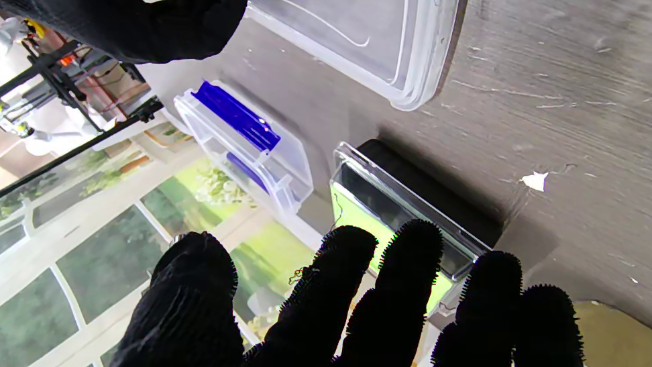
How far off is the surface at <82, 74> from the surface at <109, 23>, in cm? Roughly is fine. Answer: about 225 cm
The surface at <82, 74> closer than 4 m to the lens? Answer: yes
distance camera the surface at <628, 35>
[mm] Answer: about 134 mm
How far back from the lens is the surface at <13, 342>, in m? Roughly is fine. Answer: about 0.65 m
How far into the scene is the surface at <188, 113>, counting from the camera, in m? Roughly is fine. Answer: about 0.49 m
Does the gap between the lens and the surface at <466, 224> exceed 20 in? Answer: no
